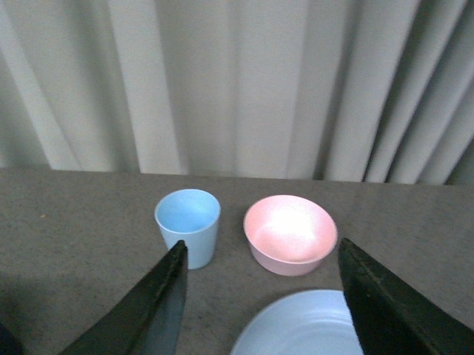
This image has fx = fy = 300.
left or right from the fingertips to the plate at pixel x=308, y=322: right
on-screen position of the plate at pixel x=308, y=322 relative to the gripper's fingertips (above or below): below
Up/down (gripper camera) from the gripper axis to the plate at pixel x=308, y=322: down
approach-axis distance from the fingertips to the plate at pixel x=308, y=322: 11.8 cm
